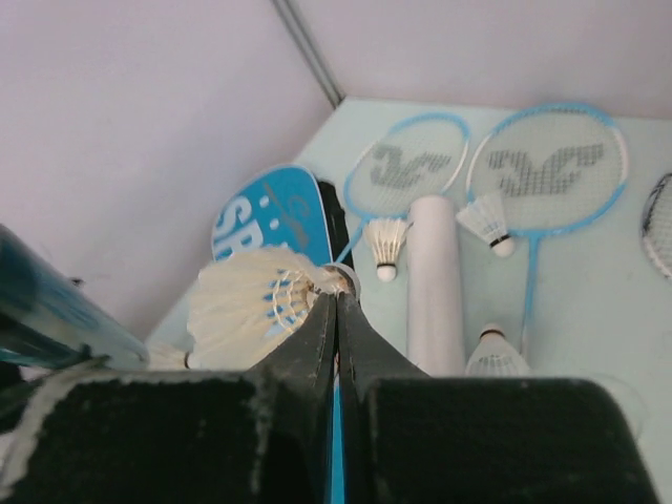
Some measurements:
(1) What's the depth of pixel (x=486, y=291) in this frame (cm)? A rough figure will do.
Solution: 50 centimetres
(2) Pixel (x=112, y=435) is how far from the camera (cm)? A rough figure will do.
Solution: 3 centimetres
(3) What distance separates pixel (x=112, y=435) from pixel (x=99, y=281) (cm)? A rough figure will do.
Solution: 81 centimetres
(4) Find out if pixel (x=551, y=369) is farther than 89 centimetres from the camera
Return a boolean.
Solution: false
